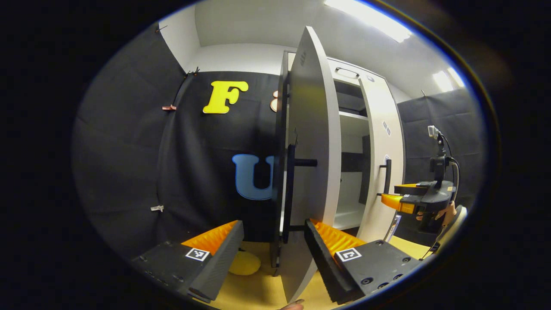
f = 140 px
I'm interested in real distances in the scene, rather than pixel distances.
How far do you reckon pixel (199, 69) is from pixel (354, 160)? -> 133.9 centimeters
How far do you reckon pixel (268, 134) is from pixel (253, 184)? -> 38.1 centimeters
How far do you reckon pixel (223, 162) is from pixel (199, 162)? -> 15.5 centimeters
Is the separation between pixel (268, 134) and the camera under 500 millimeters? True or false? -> false
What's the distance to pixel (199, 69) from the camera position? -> 76.9 centimeters
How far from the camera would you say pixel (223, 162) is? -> 79.6 centimeters
